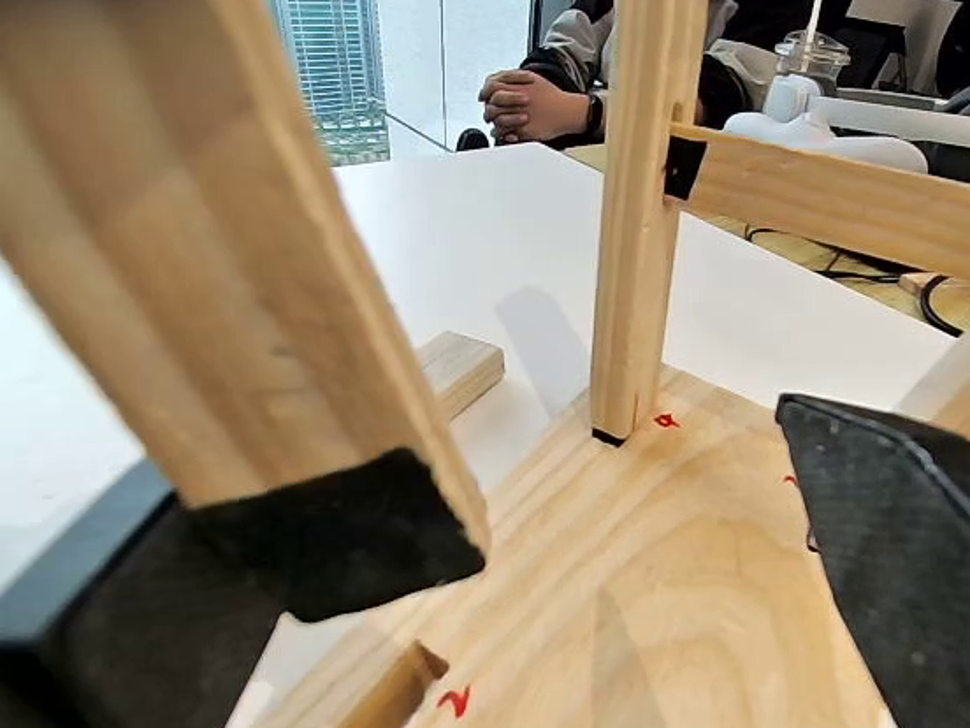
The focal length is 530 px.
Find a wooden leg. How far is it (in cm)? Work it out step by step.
Position in the image: (178, 234)
Edge pixels: (58, 328), (341, 207)
Size in the image = sqrt((341 - 58)^2 + (328 - 207)^2) = 308 px
Physical size: about 3.3 cm
Depth = focal length * physical size / size in the image = 530 * 3.3 / 308 = 5.7 cm
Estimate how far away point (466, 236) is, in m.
0.411
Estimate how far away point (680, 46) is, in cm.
16.6
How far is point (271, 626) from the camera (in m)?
0.074
